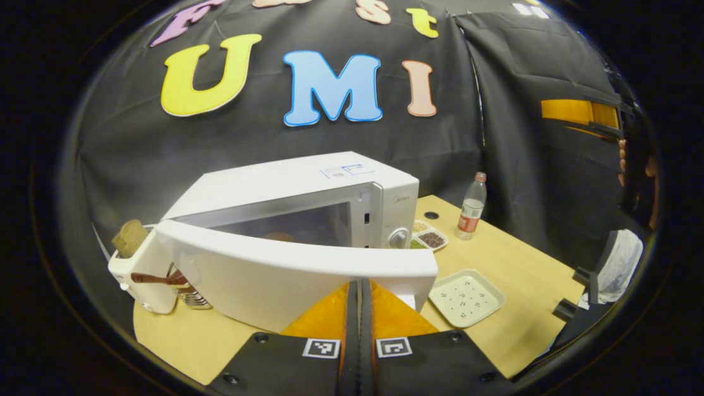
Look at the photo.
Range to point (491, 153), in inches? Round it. 32 inches
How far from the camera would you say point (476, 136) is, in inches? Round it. 35 inches
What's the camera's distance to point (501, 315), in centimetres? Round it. 27 centimetres
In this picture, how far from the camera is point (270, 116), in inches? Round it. 21 inches
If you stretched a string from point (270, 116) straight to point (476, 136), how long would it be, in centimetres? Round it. 99 centimetres
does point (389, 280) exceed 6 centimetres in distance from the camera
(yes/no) yes
